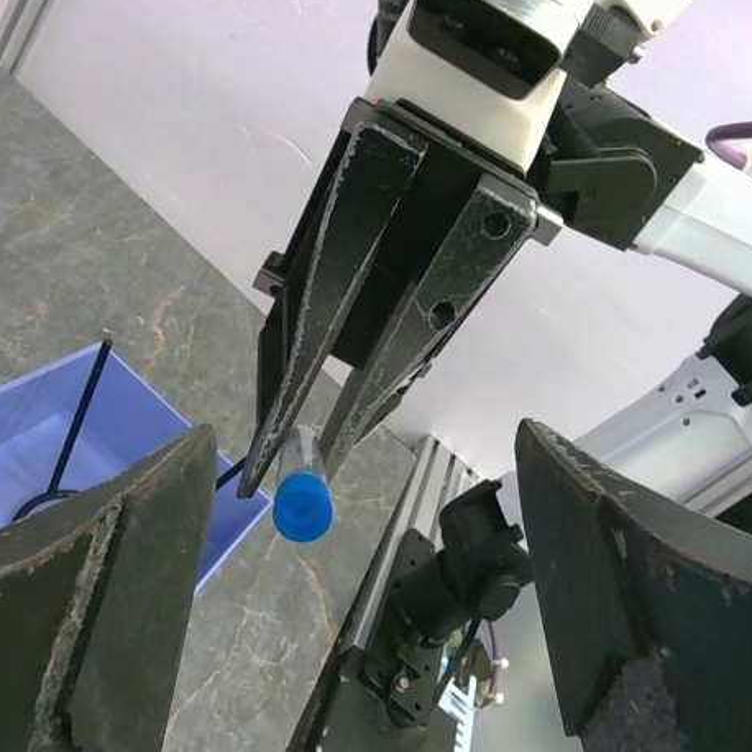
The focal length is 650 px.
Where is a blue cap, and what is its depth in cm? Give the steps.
Position in the image: (301, 501)
Endpoints: (302, 472), (302, 542)
Size in pixels = 542 - 472 = 70 px
True size ≈ 1.5 cm
Depth = focal length * true size / size in pixels = 650 * 1.5 / 70 = 13.9 cm
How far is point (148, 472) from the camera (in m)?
0.112
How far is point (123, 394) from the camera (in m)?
0.462
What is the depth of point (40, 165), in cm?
69.0
